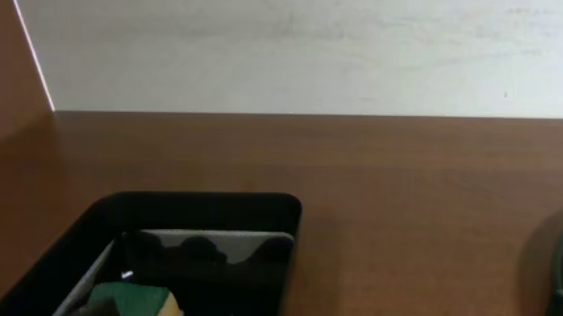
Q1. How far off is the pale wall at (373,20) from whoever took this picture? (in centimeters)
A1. Maybe 55.0 cm.

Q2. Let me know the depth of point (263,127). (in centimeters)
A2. Close to 61.4 cm.

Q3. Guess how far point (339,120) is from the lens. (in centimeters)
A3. Estimated at 61.0 cm.

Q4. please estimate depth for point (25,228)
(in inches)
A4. It's about 17.7 in away.

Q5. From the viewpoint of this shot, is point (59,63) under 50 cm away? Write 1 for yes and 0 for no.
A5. 0

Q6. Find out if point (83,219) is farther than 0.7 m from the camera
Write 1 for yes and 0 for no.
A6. 0

